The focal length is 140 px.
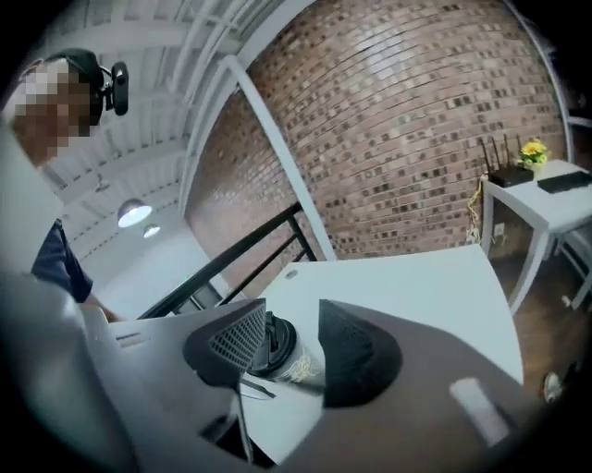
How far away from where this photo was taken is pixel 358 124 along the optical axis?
27.62 inches

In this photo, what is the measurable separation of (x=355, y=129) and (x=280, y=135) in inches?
20.55

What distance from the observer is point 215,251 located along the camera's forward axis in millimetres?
3749

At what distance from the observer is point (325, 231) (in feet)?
3.707

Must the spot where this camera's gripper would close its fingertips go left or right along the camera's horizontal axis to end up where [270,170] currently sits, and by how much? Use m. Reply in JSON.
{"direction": "left", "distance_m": 0.234}

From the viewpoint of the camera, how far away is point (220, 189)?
6.402 feet

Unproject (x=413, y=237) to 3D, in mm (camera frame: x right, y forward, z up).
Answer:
(877, 852, -36)

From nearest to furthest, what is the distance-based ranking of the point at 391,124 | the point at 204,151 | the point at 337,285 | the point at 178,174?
1. the point at 337,285
2. the point at 391,124
3. the point at 204,151
4. the point at 178,174

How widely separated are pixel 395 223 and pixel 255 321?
1.107 meters

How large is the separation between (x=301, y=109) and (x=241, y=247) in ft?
3.479

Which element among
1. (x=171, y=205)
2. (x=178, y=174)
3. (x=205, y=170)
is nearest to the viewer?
(x=205, y=170)

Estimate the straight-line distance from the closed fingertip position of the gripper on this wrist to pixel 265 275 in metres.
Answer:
2.504

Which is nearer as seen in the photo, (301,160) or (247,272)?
(301,160)

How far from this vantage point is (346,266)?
0.504 metres

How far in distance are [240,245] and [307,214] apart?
0.560 meters

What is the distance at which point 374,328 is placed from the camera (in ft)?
0.203

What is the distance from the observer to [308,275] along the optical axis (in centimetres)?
56.7

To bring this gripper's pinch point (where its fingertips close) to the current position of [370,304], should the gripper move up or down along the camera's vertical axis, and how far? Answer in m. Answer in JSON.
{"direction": "down", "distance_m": 0.135}

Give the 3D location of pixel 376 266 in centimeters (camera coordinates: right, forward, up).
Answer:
(27.2, 42.2, -11.2)

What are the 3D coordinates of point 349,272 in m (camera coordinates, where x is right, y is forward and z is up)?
(0.192, 0.471, -0.140)

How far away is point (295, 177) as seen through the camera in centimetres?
100.2

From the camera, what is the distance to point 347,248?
124.0cm

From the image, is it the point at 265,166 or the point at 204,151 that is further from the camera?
the point at 204,151

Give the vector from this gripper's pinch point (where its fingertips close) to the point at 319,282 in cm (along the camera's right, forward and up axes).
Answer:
(9.7, 39.3, -13.1)

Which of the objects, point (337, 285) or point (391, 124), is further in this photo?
point (391, 124)

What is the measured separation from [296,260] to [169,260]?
15.537ft

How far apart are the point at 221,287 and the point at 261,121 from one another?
14.022ft
